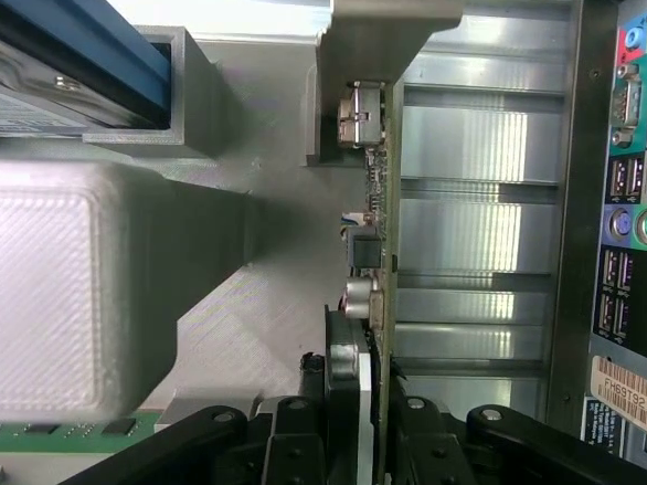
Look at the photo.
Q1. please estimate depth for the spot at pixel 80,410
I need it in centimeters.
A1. It's about 4.5 centimeters away.

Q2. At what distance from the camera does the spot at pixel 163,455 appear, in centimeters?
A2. Maybe 8.6 centimeters.

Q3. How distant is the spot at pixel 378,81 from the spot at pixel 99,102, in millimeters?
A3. I'd say 73 millimeters.

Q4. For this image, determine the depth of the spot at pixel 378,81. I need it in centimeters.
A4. Somewhere near 9.7 centimeters.

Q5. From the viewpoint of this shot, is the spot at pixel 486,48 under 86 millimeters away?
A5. no

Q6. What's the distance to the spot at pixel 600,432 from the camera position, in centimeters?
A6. The depth is 18.1 centimeters.

